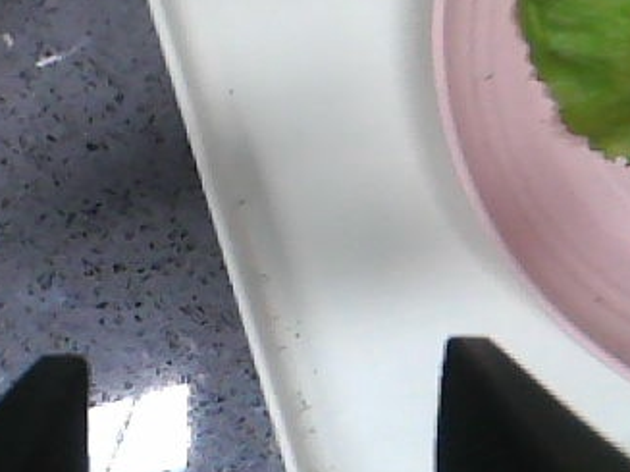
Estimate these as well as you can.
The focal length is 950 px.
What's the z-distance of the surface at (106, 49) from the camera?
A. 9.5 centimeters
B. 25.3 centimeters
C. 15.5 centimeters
B. 25.3 centimeters

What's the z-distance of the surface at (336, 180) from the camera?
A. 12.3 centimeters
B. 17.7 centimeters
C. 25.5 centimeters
C. 25.5 centimeters

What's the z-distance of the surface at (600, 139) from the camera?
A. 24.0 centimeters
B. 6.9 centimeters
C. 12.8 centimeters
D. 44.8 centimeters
A. 24.0 centimeters

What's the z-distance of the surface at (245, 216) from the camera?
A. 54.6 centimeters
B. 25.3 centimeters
B. 25.3 centimeters

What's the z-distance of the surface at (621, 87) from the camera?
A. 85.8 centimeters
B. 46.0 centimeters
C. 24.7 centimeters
C. 24.7 centimeters

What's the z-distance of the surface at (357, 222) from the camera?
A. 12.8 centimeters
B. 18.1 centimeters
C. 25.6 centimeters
C. 25.6 centimeters

